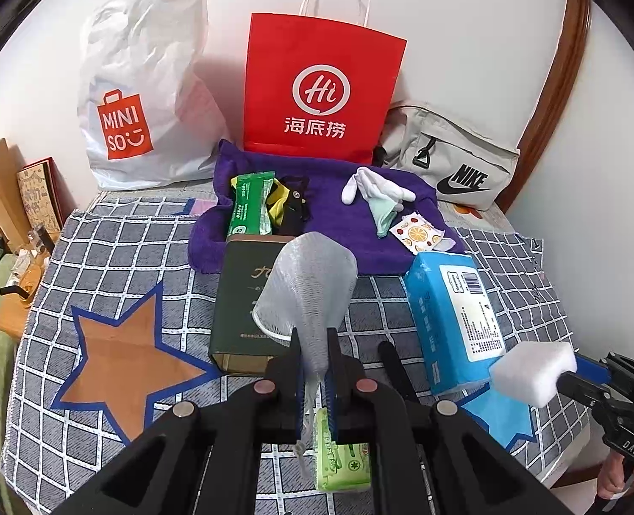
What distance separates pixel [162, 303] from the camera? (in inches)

approximately 9.5 inches

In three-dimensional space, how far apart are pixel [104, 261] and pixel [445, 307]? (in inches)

approximately 16.1 inches

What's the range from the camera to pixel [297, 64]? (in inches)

approximately 11.7 inches

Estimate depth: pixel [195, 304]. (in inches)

approximately 9.6 inches

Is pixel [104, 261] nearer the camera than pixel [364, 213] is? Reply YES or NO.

YES

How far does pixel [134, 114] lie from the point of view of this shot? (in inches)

approximately 9.1 inches

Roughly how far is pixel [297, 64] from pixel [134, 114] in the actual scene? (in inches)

approximately 9.1 inches

